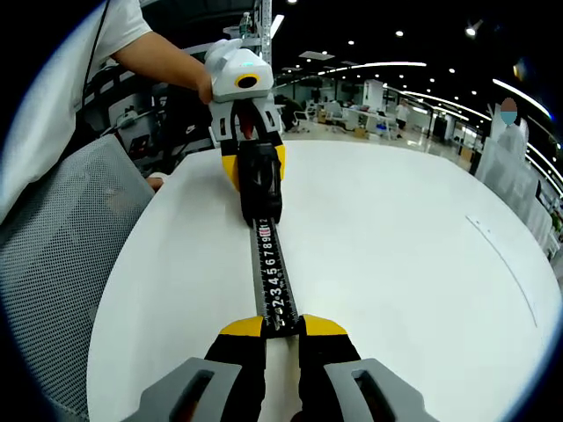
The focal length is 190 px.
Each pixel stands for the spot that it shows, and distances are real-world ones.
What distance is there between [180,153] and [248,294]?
1212 millimetres

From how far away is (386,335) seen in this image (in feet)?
0.340

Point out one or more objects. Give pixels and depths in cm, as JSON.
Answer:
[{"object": "case", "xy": [259, 185], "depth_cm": 20.3}, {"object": "blade", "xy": [270, 286], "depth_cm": 13.7}]

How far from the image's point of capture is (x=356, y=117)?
3.818m

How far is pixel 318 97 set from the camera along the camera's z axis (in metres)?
4.577

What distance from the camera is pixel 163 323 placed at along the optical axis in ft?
0.370

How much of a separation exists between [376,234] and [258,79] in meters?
0.240

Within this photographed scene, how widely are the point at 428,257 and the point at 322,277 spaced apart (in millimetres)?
129

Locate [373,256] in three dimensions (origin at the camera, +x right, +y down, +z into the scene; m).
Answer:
(0.090, 0.034, 0.170)

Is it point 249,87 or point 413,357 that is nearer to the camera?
point 413,357

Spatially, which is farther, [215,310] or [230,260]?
[230,260]

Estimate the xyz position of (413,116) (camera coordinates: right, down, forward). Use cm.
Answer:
(381.8, -312.9, 386.7)

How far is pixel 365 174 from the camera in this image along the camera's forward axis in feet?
1.104

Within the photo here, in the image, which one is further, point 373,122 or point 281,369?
point 373,122

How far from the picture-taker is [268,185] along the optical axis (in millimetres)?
204

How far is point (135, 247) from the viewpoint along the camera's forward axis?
18.4cm

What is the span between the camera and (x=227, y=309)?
132 millimetres

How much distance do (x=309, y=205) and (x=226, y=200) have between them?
4.78 inches
